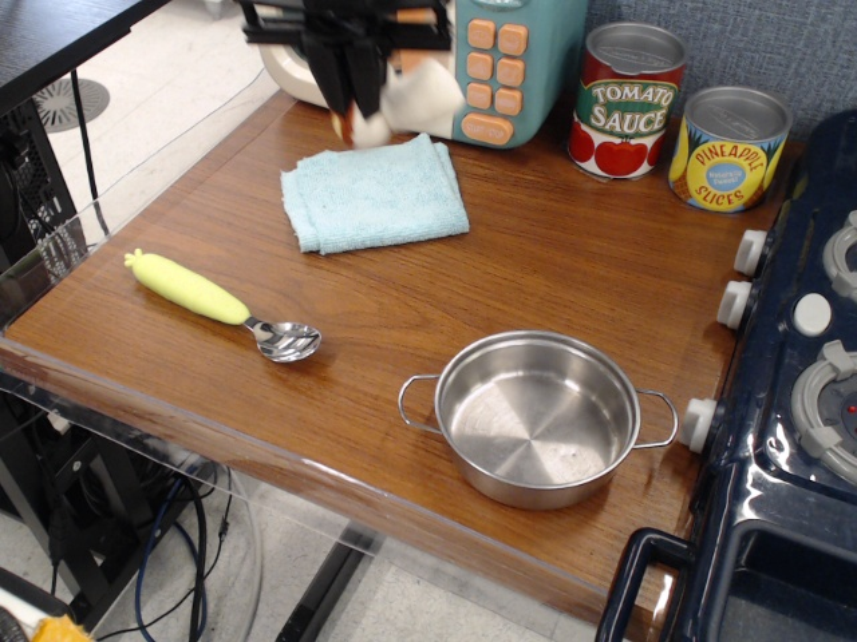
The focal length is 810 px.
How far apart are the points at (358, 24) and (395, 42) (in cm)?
2.0
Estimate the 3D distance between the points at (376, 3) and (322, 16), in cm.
2.5
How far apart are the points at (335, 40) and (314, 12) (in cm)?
2.3
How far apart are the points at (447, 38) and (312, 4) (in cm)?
6.2
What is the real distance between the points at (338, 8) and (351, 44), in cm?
2.6
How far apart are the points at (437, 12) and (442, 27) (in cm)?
0.8
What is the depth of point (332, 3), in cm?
35.7
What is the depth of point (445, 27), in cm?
36.9
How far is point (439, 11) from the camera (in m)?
0.36
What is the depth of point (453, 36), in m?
0.38
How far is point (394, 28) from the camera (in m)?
0.38
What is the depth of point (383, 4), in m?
0.36
